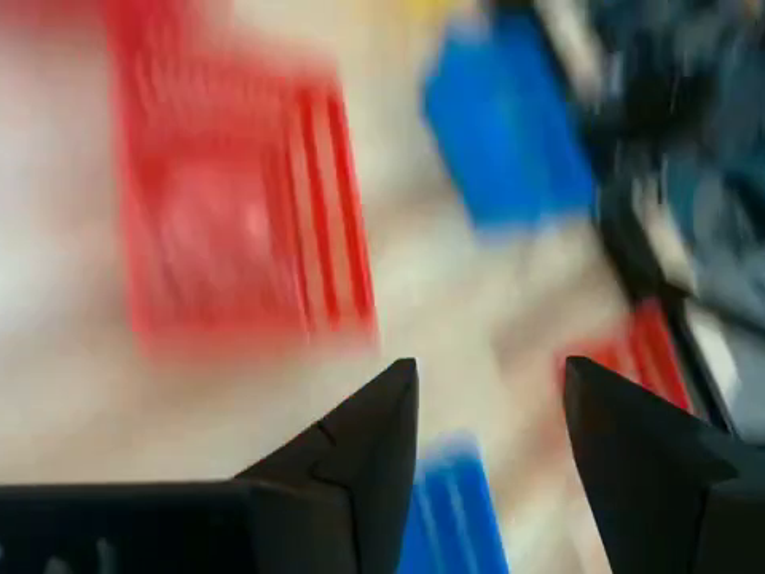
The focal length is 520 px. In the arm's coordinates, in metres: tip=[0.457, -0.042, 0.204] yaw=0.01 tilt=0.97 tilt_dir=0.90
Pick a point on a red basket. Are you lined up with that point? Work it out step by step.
Red basket: pixel (233, 198)
Spot straight below the gripper: (182, 439)
Gap right in the image ≈ 0.005 m
Gap up in the image ≈ 0.135 m
Image right, in the arm's axes = (cos(yaw), sin(yaw)) = (cos(0.01), sin(0.01)) = (1.000, 0.010)
Image up, in the arm's axes = (-sin(yaw), cos(yaw)) = (-0.010, 1.000)
Move = gap right × image right + gap up × image up = 0.005 × (1.000, 0.010) + 0.135 × (-0.010, 1.000) = (0.004, 0.135) m
Target = tip + move = (0.457, -0.042) + (0.004, 0.135) = (0.461, 0.093) m
Length of the move = √(0.004² + 0.135²) = 0.135 m
Lined up (within 0.02 m)? 0.135 ≥ 0.02, so no
